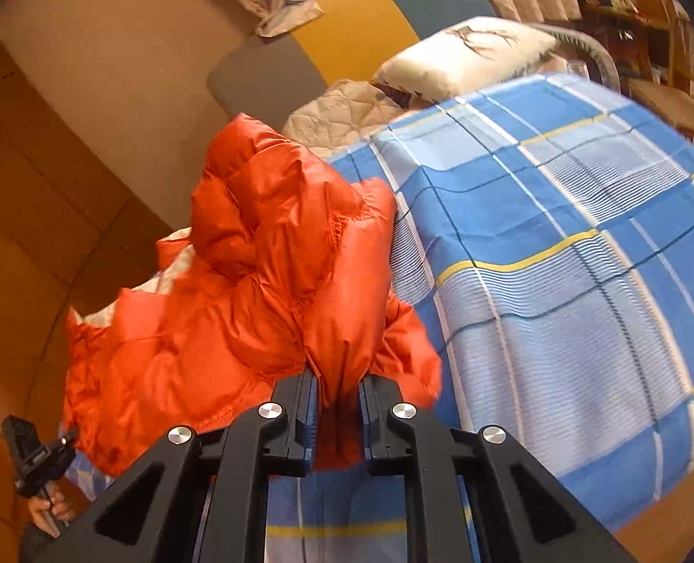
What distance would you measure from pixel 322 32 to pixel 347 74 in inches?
7.43

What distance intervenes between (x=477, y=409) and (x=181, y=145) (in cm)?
162.8

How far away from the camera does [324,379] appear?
10.2 centimetres

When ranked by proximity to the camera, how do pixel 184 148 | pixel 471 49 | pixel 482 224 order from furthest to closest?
pixel 184 148, pixel 471 49, pixel 482 224

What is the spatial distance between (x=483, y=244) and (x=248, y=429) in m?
0.227

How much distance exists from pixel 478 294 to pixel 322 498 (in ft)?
0.612

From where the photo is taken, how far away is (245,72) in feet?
2.683

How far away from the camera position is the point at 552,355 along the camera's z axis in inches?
5.97

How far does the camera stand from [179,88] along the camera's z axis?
3.311ft

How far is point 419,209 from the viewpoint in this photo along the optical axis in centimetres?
28.2

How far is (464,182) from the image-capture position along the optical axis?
28.7cm

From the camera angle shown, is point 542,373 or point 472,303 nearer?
point 542,373

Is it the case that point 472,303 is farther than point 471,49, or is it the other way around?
point 471,49

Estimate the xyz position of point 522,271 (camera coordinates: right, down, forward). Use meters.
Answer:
(0.135, -0.008, 0.199)

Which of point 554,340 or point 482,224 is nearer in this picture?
point 554,340

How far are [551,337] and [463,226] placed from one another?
5.07 inches

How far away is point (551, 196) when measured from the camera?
0.722 ft

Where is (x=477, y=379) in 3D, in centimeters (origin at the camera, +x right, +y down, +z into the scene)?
(8.3, 6.2, 16.6)

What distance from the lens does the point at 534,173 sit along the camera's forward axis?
24.5 cm

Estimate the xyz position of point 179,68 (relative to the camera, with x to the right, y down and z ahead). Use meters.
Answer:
(-0.763, -1.000, 0.933)

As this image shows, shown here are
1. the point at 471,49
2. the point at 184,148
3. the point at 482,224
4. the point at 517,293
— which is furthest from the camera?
the point at 184,148

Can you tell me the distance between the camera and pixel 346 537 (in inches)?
5.67

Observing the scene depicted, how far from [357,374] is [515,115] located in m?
0.408
